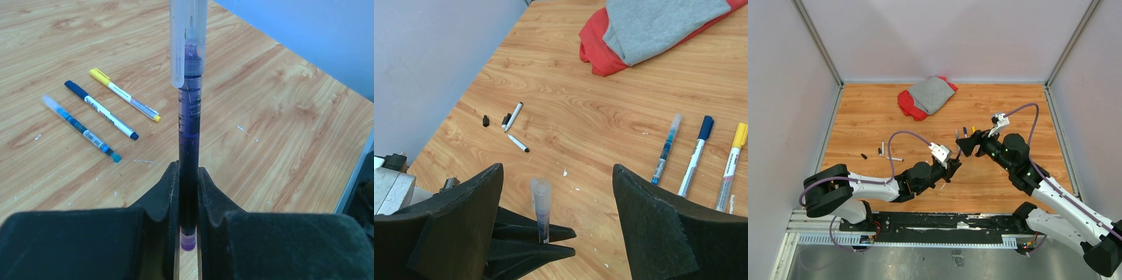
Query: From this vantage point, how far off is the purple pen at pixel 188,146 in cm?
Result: 10.1 cm
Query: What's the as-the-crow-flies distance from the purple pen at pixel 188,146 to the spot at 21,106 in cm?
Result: 31.5 cm
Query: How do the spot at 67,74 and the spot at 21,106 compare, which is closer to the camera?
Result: the spot at 21,106
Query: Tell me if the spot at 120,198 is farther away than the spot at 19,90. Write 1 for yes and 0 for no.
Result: 0
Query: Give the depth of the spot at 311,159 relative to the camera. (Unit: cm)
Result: 36.2 cm
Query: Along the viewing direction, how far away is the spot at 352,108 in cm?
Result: 45.8 cm
